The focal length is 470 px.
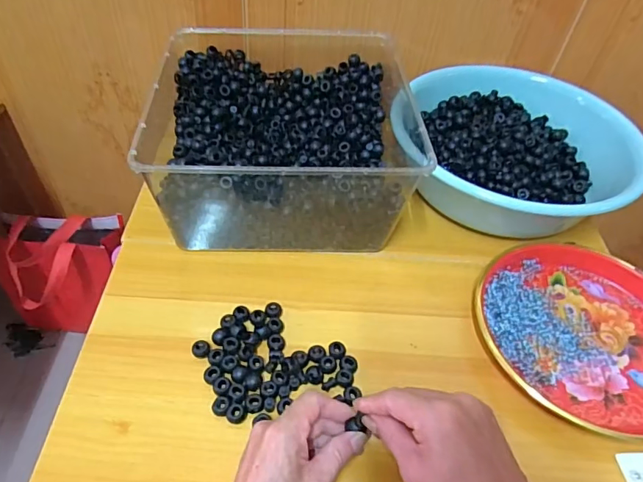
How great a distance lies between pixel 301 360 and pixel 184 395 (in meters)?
0.115

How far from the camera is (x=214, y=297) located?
1.667ft

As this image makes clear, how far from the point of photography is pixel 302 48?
25.52 inches

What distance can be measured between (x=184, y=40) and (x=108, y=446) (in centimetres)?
47.5

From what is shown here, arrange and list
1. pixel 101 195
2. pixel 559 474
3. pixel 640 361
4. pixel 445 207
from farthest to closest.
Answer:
pixel 101 195 → pixel 445 207 → pixel 640 361 → pixel 559 474

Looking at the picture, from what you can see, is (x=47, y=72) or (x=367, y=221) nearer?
(x=367, y=221)

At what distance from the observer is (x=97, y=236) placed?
838 mm

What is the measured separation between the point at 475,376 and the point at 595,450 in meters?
0.113

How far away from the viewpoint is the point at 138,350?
17.83 inches

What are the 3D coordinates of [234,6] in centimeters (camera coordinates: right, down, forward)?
(-11.2, -30.2, 59.7)

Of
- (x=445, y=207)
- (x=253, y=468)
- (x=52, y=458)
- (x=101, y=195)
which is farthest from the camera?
(x=101, y=195)

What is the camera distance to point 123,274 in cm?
50.8

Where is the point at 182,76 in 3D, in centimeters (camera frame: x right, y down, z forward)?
(-17.4, -20.7, 57.5)

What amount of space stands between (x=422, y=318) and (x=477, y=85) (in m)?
0.355

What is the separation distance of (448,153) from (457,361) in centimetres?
26.6

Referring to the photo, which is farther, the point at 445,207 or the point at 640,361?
the point at 445,207

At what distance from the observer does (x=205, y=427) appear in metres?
0.412

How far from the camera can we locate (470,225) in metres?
0.602

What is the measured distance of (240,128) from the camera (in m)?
0.590

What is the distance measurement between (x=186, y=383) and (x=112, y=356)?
0.082 meters

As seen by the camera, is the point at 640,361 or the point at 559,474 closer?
the point at 559,474

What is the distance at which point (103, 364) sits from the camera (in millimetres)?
442

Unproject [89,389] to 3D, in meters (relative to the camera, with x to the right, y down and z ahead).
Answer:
(-0.218, 0.140, 0.424)
